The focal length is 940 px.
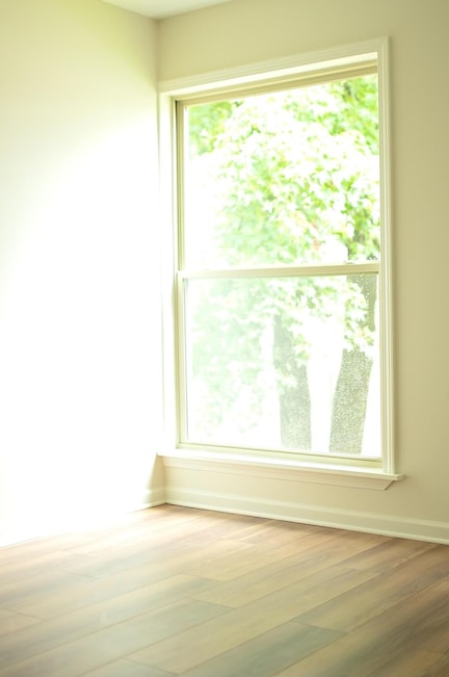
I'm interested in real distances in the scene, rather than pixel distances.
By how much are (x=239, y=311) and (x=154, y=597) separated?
1780 mm

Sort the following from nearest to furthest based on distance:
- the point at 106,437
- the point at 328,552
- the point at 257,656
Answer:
the point at 257,656, the point at 328,552, the point at 106,437

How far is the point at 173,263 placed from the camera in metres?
4.86

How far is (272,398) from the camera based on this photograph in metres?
4.54

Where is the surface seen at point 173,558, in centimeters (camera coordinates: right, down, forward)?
(-21, 88, 373)

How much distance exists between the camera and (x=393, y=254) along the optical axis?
4063 mm

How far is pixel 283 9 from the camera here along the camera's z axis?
14.3 feet

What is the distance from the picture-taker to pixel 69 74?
430 cm

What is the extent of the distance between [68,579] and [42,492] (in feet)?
2.55

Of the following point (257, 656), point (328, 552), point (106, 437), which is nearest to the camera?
point (257, 656)

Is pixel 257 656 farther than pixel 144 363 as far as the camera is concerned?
No

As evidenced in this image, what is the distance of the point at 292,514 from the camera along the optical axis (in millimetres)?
4380

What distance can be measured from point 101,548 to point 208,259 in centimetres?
161

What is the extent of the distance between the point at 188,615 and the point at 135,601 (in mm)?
236

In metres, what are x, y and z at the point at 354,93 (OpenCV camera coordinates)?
(0.59, -1.12, 4.28)

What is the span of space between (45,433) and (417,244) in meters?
1.83

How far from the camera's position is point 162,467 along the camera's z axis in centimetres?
483

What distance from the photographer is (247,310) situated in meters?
4.62

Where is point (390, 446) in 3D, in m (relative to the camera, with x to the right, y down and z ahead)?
(0.72, 0.47, 4.08)

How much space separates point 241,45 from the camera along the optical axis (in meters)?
4.50

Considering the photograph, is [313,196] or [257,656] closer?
[257,656]

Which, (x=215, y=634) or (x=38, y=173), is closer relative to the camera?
(x=215, y=634)

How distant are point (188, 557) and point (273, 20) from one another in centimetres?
248
